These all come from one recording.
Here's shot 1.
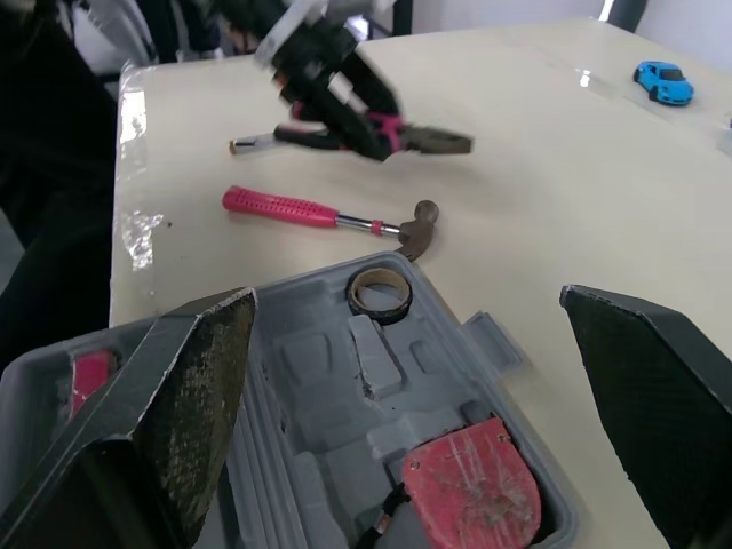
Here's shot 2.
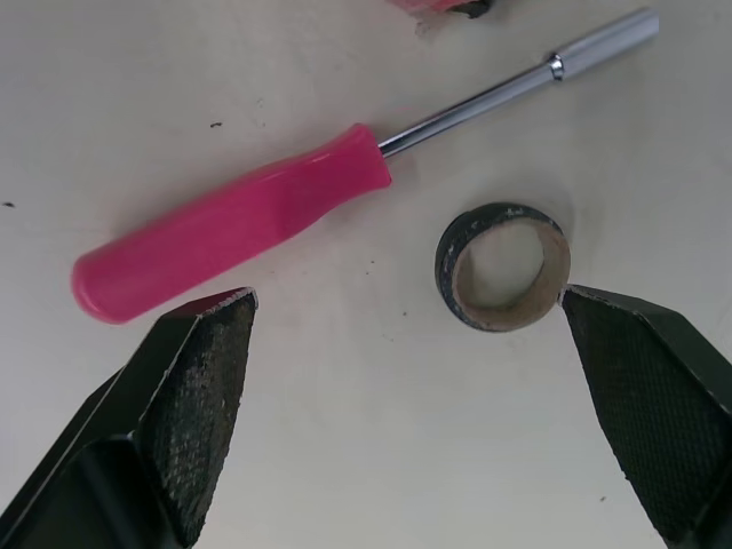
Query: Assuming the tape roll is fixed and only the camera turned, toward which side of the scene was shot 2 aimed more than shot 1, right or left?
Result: left
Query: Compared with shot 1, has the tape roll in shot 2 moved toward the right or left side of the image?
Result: right
